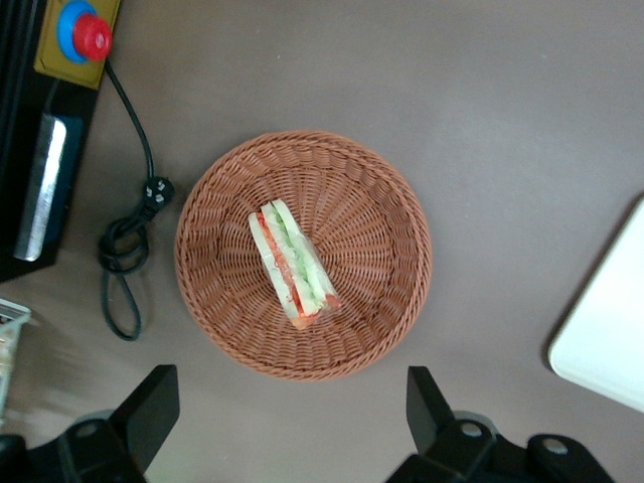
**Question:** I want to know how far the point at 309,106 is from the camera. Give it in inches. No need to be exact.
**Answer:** About 18 inches

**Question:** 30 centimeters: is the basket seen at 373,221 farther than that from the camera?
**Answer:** Yes

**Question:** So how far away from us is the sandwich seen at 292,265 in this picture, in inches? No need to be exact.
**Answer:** About 16 inches

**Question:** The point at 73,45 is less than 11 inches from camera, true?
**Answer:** No

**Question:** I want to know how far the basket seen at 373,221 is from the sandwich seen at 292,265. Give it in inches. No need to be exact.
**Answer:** About 5 inches

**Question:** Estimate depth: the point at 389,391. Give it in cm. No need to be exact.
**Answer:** About 53 centimeters

